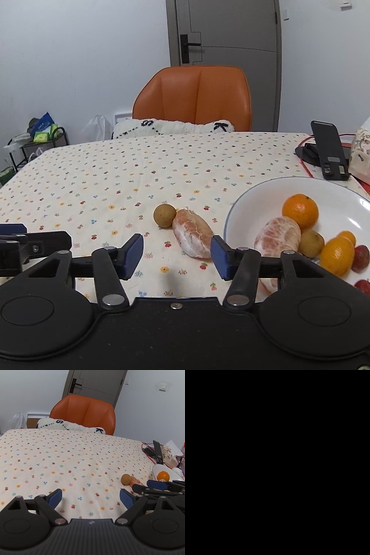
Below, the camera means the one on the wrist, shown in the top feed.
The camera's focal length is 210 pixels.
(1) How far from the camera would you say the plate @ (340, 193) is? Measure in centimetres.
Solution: Roughly 21.3 centimetres from the viewpoint.
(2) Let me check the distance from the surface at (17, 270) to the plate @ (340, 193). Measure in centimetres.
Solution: It's about 31.8 centimetres.
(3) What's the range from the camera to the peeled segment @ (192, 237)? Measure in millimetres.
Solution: I'd estimate 195 millimetres.
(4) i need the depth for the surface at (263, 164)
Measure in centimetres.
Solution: Approximately 35.3 centimetres.
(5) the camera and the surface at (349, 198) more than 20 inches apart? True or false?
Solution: False.
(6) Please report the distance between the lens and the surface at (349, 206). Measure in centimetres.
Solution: 20.2 centimetres from the camera.
